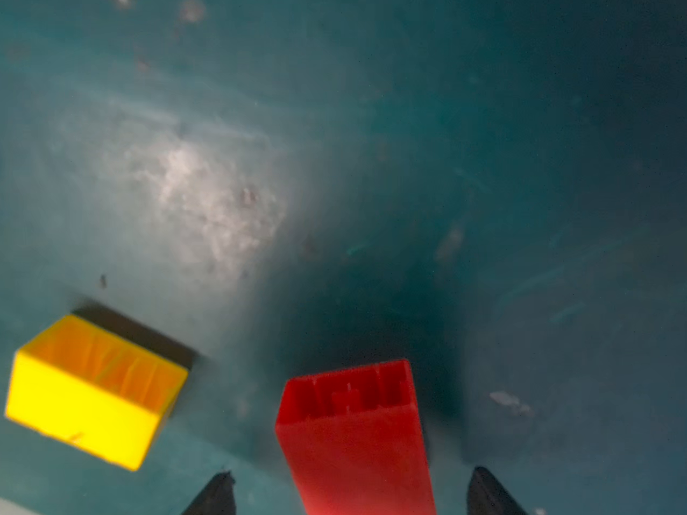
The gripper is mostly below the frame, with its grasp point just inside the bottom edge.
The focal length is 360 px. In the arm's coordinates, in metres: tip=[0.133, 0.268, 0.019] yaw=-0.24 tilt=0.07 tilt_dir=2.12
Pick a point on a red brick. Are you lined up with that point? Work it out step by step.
Red brick: at (355, 451)
Spot straight below the gripper: (338, 495)
Error right in the image ≈ 0.003 m
Error up in the image ≈ 0.019 m
Image right, in the arm's axes = (cos(yaw), sin(yaw)) = (cos(-0.24), sin(-0.24)) = (0.971, -0.238)
Image up, in the arm's axes = (-sin(yaw), cos(yaw)) = (0.238, 0.971)
Move = error right × image right + error up × image up = 0.003 × (0.971, -0.238) + 0.019 × (0.238, 0.971) = (0.007, 0.018) m
Target = tip + move = (0.133, 0.268) + (0.007, 0.018) = (0.140, 0.286) m
Distance to move = √(0.007² + 0.018²) = 0.019 m
Lined up (within 0.02 m)? 0.019 < 0.02, so yes
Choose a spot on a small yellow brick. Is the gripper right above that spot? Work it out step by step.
Small yellow brick: at (92, 389)
Spot straight below the gripper: (338, 495)
Error right in the image ≈ -0.053 m
Error up in the image ≈ 0.033 m
Image right, in the arm's axes = (cos(yaw), sin(yaw)) = (cos(-0.24), sin(-0.24)) = (0.971, -0.238)
Image up, in the arm's axes = (-sin(yaw), cos(yaw)) = (0.238, 0.971)
Move = error right × image right + error up × image up = -0.053 × (0.971, -0.238) + 0.033 × (0.238, 0.971) = (-0.044, 0.045) m
Target = tip + move = (0.133, 0.268) + (-0.044, 0.045) = (0.089, 0.313) m
Distance to move = √((-0.044)² + 0.045²) = 0.063 m
Lined up (within 0.02 m)? 0.063 ≥ 0.02, so no
